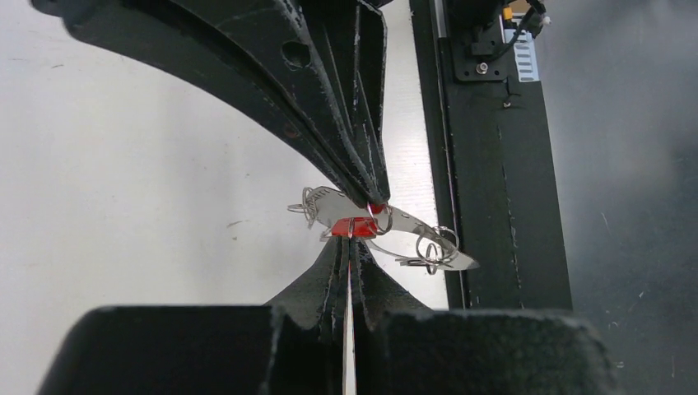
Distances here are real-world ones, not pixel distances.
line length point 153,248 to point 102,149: 12 centimeters
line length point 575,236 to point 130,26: 49 centimeters
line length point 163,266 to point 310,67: 36 centimeters
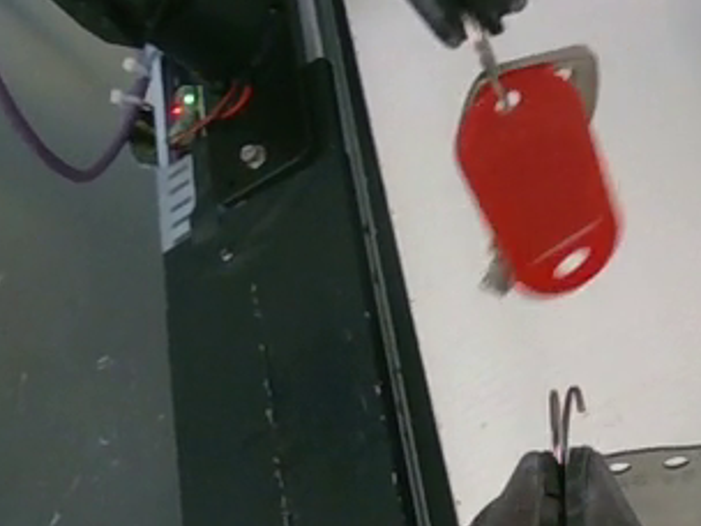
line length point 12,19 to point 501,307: 51 centimeters
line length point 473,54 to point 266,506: 24 centimeters
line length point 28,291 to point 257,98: 20 centimeters
